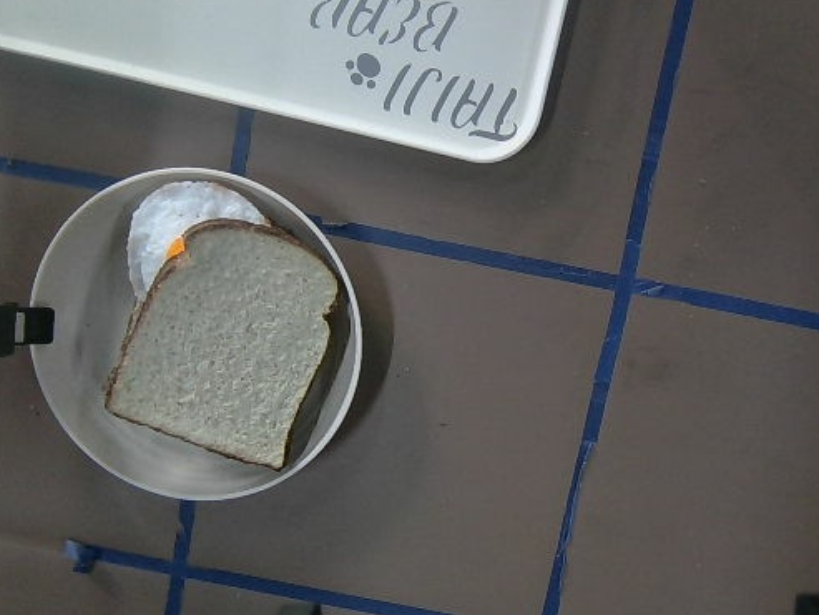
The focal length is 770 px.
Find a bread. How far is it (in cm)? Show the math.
Pixel: (230, 336)
Endpoints: (189, 441), (270, 226)
Apparent size = sqrt((270 - 189)^2 + (441 - 226)^2) = 230 px
Real size ≈ 13.8 cm
Distance from the camera = focal length * real size / apparent size = 770 * 13.8 / 230 = 46.2 cm
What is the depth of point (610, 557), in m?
0.498
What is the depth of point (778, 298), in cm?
47.4
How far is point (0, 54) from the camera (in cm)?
46.2
